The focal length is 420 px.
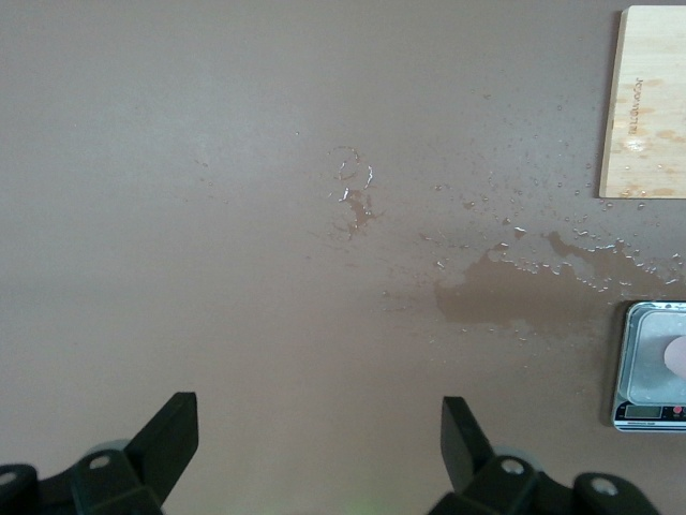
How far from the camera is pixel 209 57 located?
1.772ft

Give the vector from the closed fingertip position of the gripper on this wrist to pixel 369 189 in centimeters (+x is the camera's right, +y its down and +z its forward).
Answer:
(4.2, -16.3, 41.0)

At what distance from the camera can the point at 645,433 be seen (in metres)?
0.649

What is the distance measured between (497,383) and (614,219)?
29.1 cm

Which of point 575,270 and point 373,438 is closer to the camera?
point 575,270

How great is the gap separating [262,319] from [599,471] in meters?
0.589

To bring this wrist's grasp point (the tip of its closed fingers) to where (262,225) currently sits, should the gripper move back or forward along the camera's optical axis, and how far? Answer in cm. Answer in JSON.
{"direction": "forward", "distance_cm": 41.9}

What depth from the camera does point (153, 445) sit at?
0.380ft

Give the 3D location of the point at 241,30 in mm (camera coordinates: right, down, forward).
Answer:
(-136, -300, 534)

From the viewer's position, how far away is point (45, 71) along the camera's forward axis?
1.776ft

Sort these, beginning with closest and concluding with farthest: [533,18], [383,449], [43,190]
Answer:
[533,18] → [43,190] → [383,449]

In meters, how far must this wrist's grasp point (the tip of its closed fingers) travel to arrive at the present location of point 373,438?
0.530

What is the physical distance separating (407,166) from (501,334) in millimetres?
283

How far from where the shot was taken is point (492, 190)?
576 mm

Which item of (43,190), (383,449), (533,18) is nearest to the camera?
(533,18)

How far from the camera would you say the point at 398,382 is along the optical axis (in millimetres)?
629

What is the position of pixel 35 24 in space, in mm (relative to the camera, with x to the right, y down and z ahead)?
(-398, -305, 531)

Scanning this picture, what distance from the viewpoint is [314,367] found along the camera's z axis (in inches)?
24.56

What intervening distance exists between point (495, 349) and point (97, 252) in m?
0.598

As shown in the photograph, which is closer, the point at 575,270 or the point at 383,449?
the point at 575,270

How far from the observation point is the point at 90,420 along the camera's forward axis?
63.7 centimetres

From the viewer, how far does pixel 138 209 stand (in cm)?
57.7

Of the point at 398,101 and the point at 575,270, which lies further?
the point at 575,270

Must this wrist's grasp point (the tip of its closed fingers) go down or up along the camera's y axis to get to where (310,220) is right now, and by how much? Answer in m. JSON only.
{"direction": "up", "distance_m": 0.120}

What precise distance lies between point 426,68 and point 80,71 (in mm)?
454

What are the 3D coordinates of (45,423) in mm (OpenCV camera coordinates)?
(-465, 249, 637)

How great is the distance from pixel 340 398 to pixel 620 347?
427 millimetres
